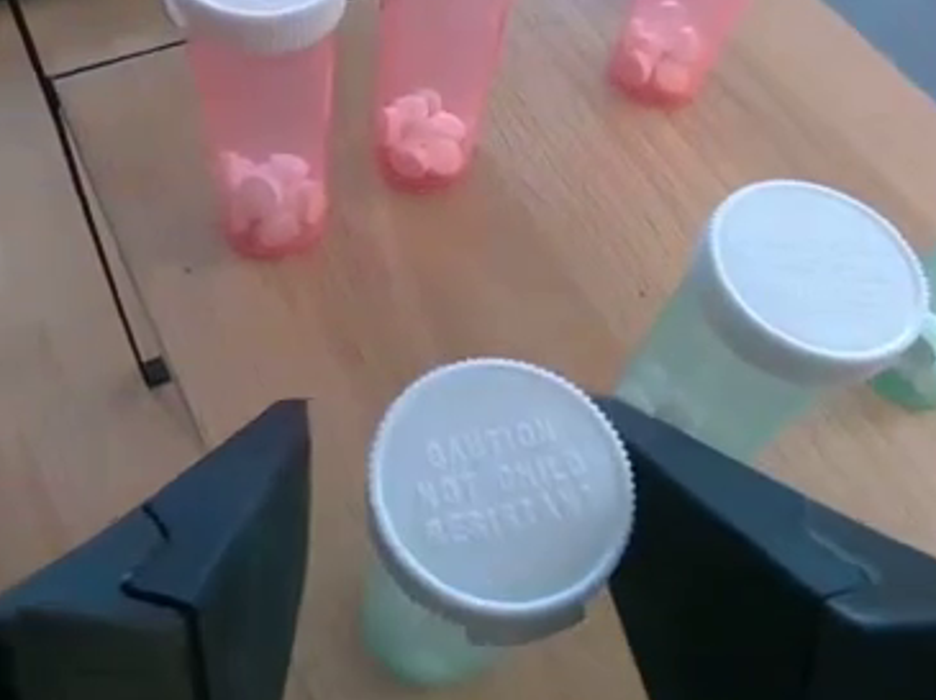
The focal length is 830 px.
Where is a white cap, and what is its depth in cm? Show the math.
Position in the image: (498, 455)
Edges: (386, 418), (609, 572)
Span in the image = sqrt((609 - 386)**2 + (572 - 418)**2) = 271 px
Physical span ~ 2.6 cm
Distance = focal length * physical span / span in the image = 830 * 2.6 / 271 = 8.0 cm
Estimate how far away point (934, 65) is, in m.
1.735
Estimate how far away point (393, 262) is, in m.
0.167
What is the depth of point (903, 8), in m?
1.827
